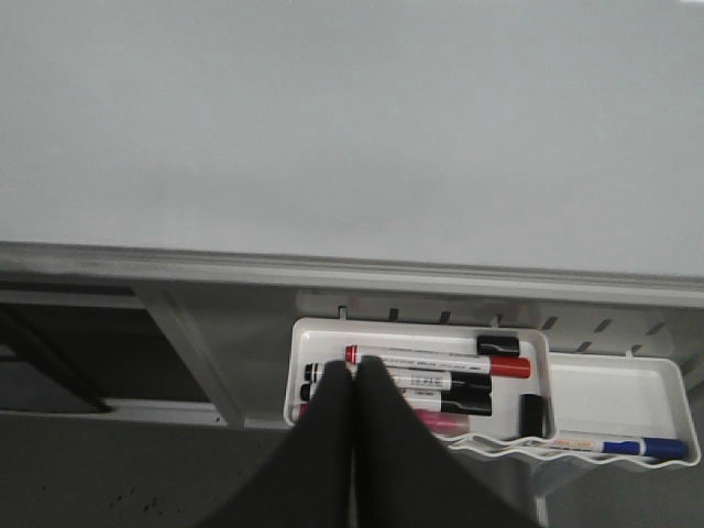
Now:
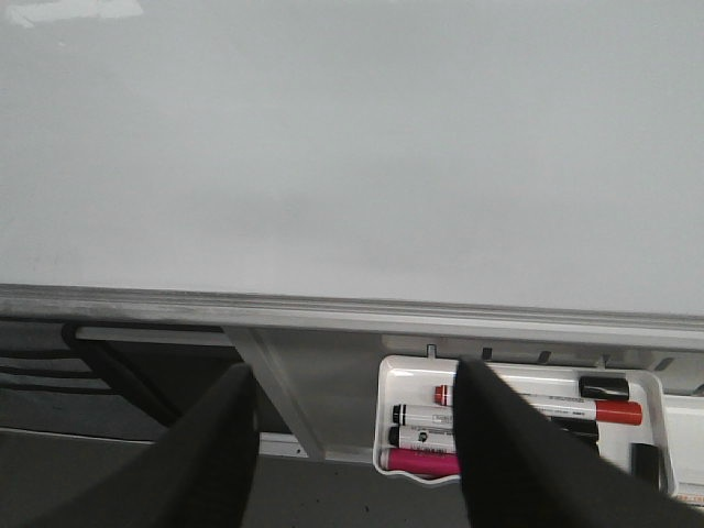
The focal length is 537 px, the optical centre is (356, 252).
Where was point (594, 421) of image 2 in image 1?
[488, 375]
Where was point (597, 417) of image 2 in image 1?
[491, 371]
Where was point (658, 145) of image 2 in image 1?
[534, 114]
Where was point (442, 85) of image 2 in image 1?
[343, 47]
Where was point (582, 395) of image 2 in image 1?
[479, 352]
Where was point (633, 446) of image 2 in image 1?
[521, 396]
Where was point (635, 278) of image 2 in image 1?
[514, 236]
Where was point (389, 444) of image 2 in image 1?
[301, 400]
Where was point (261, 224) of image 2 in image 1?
[167, 178]
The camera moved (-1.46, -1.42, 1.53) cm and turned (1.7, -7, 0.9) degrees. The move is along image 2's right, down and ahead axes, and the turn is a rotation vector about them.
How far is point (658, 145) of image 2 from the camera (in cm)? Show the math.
In image 1: (534, 114)
Lens distortion: small
Corrected for the turn = (534, 114) rotated by (-1.7, 7, -0.9) degrees = (606, 121)
Parallax in x = 606 - 658 = -52 px
Pixels from centre = 606 - 356 = 250 px
Depth = (focal length · move right - pixels from centre · move ahead) / parallax = (537 · (-1.46) - 250 · 1.53) / (-52) = (-784.02 - 382.5) / (-52) = -1166.52 / (-52) = 22.4 cm
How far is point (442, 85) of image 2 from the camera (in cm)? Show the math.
In image 1: (343, 47)
Lens distortion: small
Corrected for the turn = (343, 47) rotated by (-1.7, 7, -0.9) degrees = (405, 64)
Parallax in x = 405 - 442 = -37 px
Pixels from centre = 405 - 356 = 49 px
Depth = (focal length · move right - pixels from centre · move ahead) / parallax = (537 · (-1.46) - 49 · 1.53) / (-37) = (-784.02 - 74.97) / (-37) = -858.99 / (-37) = 23.2 cm
